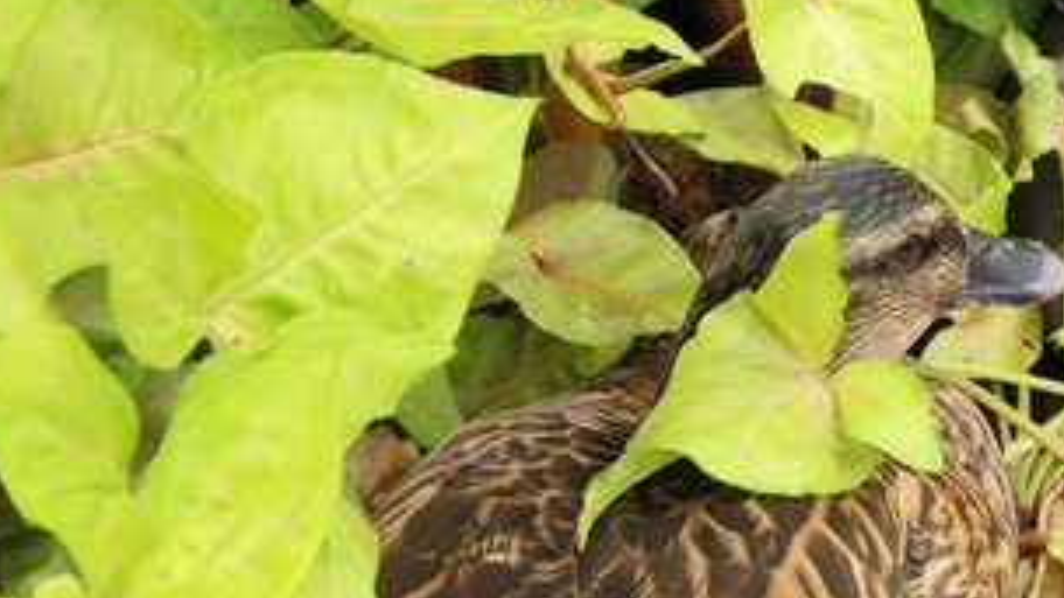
[INFO] true distance the pale green leaf cluster at (778,393) to the green leaf at (327,208): 18 cm
[INFO] nearest pick (the pale green leaf cluster at (778,393), the green leaf at (327,208)): The green leaf
